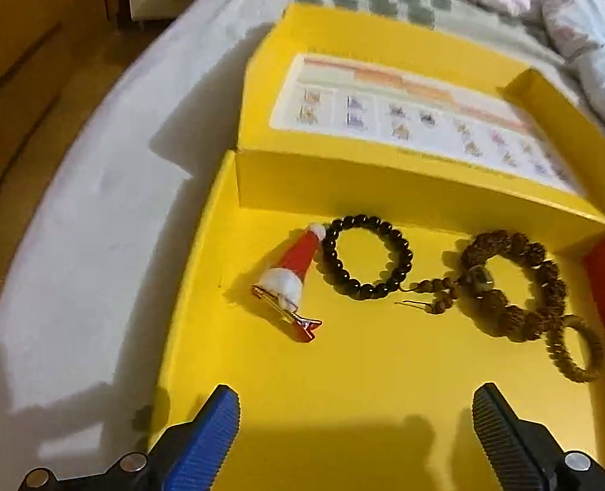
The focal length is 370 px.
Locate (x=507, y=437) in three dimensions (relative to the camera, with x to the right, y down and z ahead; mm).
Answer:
(52, 48, 74)

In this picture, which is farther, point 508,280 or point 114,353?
point 508,280

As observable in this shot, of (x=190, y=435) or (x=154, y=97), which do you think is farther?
(x=154, y=97)

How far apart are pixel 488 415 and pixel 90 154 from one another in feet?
1.202

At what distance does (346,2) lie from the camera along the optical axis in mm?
510

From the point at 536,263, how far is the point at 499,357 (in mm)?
93

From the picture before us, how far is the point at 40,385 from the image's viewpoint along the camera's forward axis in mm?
186

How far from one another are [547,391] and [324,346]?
0.162 meters

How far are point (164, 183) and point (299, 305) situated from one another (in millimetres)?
142

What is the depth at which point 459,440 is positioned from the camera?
0.182 meters

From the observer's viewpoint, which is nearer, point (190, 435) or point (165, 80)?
point (190, 435)

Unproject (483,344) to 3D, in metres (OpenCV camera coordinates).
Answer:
(0.121, 0.065, 0.219)

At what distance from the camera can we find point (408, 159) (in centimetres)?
24.7

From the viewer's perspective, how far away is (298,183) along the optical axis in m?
0.255

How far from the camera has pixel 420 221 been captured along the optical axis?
0.889ft

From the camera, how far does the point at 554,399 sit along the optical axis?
0.195 m

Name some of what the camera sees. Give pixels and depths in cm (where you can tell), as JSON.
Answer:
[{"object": "red-and-white Santa-hat hair clip", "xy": [289, 283], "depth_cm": 21.0}, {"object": "black beaded bracelet", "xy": [367, 256]}]

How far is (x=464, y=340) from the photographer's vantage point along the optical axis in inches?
8.67
